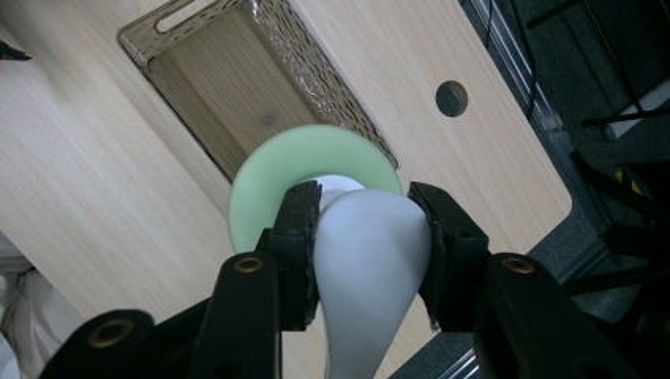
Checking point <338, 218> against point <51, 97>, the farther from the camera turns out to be point <51, 97>.
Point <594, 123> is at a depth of 126.4cm.
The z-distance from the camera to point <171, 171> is 38.8cm.
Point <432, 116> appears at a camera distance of 46.0cm.
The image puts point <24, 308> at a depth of 40.9cm.
